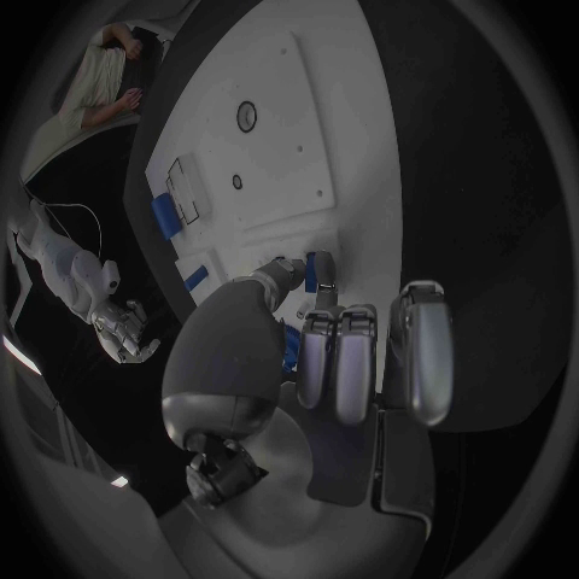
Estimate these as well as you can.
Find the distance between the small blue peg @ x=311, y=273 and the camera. 14.0 centimeters
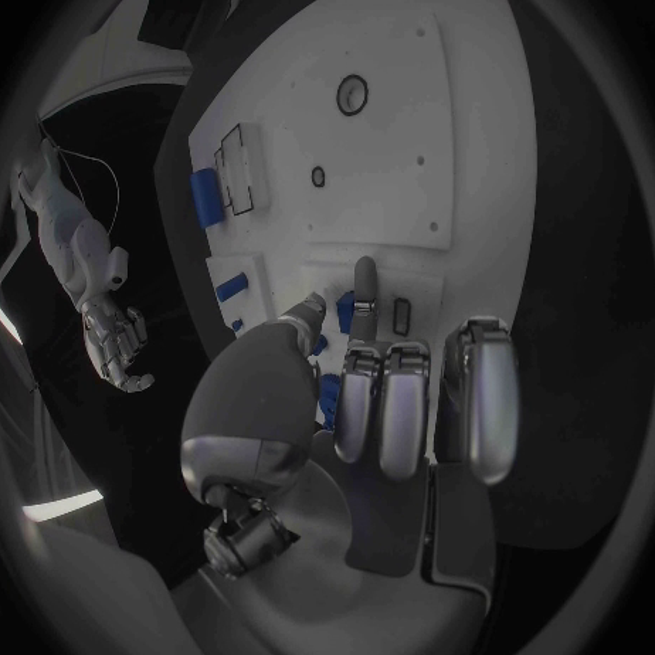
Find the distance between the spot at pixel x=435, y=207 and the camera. 8.8 centimeters
